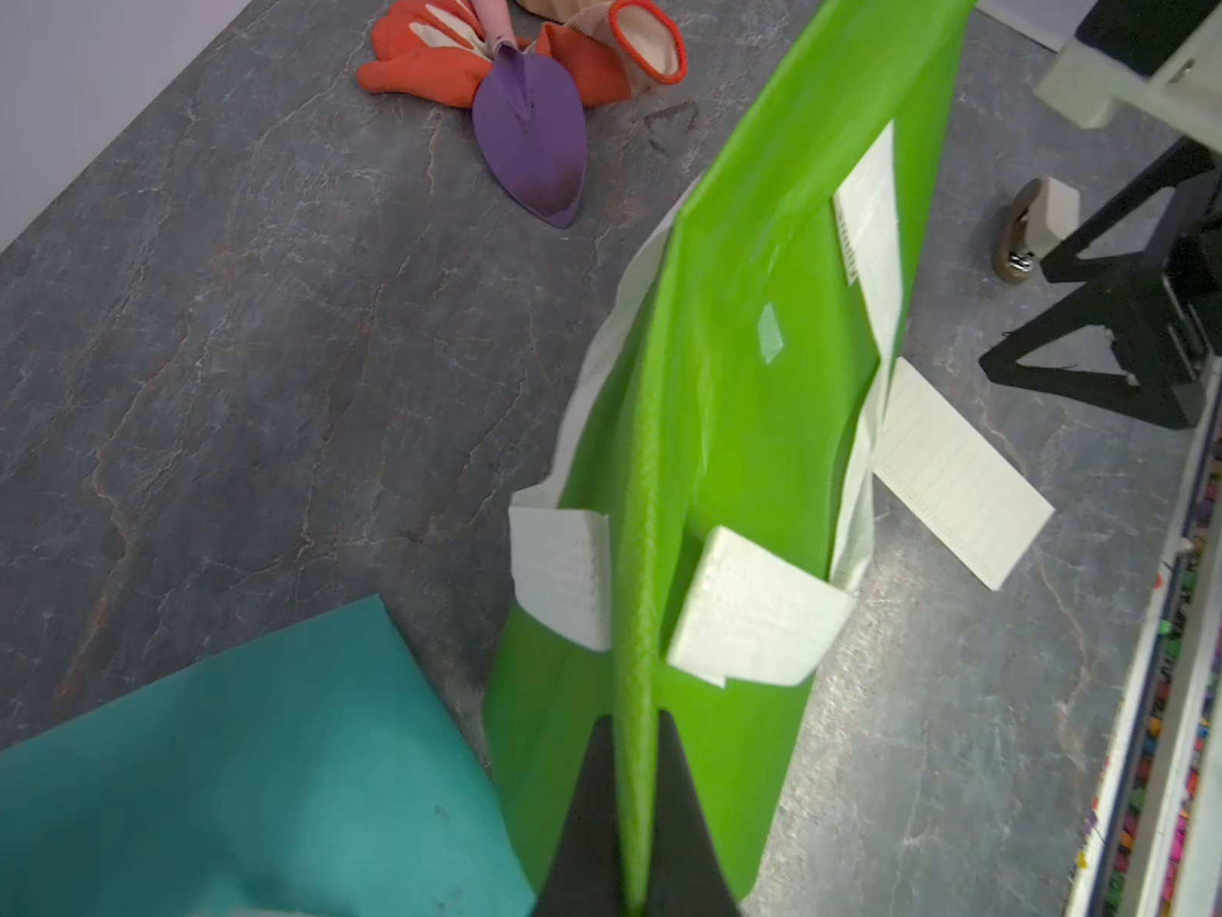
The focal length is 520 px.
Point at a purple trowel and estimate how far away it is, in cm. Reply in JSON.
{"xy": [530, 128], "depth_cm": 32.7}
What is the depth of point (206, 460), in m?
0.291
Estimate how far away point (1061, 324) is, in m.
0.198
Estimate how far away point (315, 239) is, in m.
0.325
